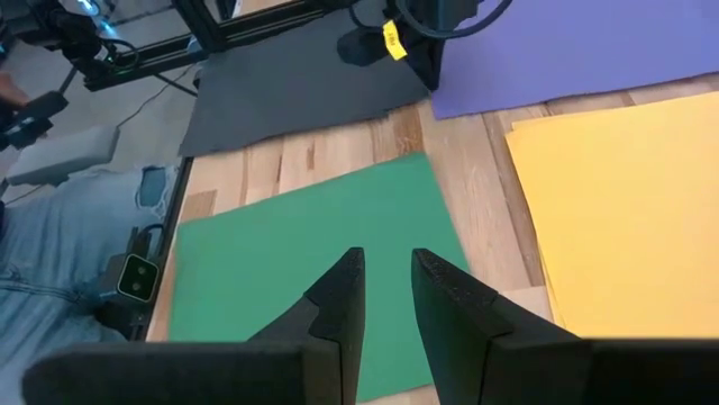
Tell me whether the surface at (x=43, y=182) is closer to the camera than the surface at (x=597, y=144). True or false?
false
Tell me whether the surface at (x=193, y=160) is closer to the camera than the surface at (x=509, y=286). True or false?
false
From the camera, how far is the surface at (x=237, y=276) in centimeters? No need to be exact. Digits only.
40
Give me the range from the camera to the surface at (x=686, y=74). (Unit: centimeters) No need to be exact. Digits only.
38
Estimate the real-world distance between the surface at (x=327, y=171) and the surface at (x=597, y=144). (Unit: centimeters) No need to be exact. Digits only.
29
